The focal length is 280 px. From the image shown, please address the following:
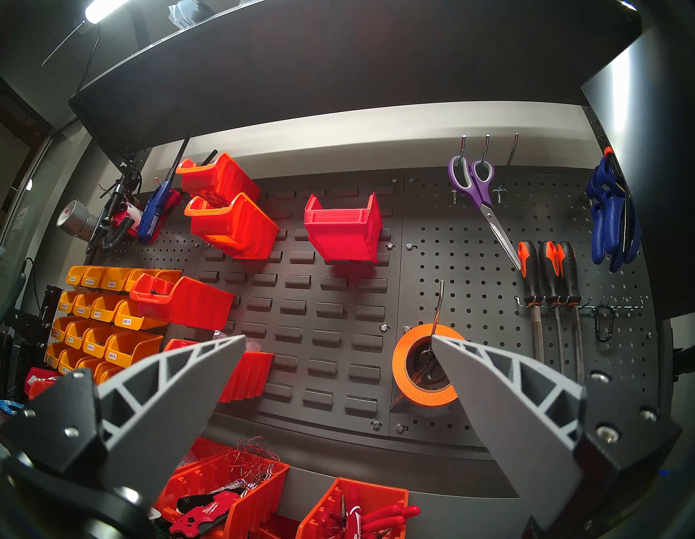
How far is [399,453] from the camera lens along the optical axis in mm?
392

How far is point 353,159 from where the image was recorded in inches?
29.63

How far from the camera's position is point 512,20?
1.246 ft

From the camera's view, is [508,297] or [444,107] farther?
[444,107]

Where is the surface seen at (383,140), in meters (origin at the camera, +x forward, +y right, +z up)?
(0.752, 0.104, 0.364)

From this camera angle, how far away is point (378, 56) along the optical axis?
0.499 metres

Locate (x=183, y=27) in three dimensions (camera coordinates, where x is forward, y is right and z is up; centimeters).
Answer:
(46.0, -35.2, 52.4)

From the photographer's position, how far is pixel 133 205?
0.641 metres

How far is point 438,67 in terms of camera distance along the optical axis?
0.501m

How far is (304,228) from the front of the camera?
566mm

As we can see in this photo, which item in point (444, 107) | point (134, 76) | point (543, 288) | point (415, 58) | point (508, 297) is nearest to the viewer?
point (543, 288)

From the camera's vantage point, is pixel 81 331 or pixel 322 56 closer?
pixel 322 56

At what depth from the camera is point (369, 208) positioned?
0.393 metres

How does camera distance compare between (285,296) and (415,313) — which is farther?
(285,296)

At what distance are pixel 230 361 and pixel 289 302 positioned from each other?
424 millimetres

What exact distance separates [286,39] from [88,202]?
1234mm

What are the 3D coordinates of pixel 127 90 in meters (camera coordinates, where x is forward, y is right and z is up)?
(0.589, -0.595, 0.485)

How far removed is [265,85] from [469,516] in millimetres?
883

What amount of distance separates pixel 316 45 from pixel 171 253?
1.897 feet

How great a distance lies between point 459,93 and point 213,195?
561 mm

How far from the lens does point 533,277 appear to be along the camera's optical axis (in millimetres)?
404

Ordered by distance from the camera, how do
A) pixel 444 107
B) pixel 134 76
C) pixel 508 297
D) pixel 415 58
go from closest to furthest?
pixel 508 297 < pixel 415 58 < pixel 134 76 < pixel 444 107

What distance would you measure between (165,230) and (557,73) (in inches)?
38.99
